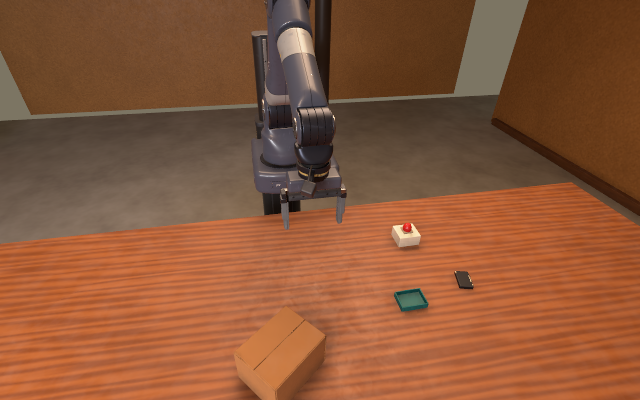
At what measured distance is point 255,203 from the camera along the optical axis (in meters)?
2.523

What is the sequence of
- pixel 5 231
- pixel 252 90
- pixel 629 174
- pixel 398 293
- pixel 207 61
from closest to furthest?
1. pixel 398 293
2. pixel 5 231
3. pixel 629 174
4. pixel 207 61
5. pixel 252 90

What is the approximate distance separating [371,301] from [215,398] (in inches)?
15.65

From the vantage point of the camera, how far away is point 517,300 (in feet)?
2.775

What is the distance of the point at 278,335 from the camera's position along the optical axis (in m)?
0.657

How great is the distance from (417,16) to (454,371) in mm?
4413

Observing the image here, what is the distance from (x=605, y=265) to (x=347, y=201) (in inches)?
67.94

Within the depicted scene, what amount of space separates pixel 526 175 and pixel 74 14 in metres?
4.630

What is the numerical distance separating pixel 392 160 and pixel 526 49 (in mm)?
1794

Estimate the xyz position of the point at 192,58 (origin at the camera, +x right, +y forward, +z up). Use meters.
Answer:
(-1.465, 3.909, 1.626)

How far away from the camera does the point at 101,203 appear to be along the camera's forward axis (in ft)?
8.172

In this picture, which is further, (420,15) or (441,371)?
(420,15)

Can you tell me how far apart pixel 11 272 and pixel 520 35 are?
421.4 centimetres

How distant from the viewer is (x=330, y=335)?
757 millimetres

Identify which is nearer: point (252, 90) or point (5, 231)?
point (5, 231)

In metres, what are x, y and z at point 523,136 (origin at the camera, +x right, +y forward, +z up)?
(2.063, 3.449, 0.644)

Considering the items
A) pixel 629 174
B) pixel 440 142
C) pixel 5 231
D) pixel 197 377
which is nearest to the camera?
pixel 197 377

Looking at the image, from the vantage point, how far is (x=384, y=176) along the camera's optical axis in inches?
113.38

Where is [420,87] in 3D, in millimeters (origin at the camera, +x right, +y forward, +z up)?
(1381, 4676, 1546)

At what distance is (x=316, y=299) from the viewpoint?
838 mm

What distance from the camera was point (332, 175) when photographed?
69.8cm

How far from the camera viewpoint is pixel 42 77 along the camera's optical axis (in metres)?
3.716

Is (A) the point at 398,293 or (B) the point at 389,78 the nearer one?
(A) the point at 398,293
